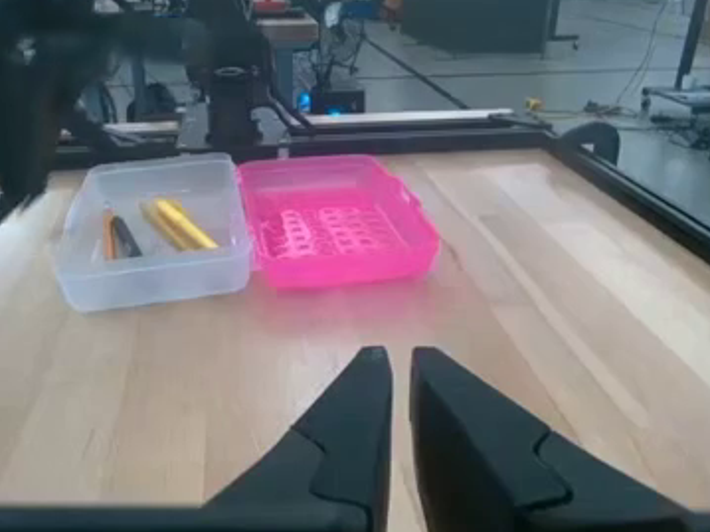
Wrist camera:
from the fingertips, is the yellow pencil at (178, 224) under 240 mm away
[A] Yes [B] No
B
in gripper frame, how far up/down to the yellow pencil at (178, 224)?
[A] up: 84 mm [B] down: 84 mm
B
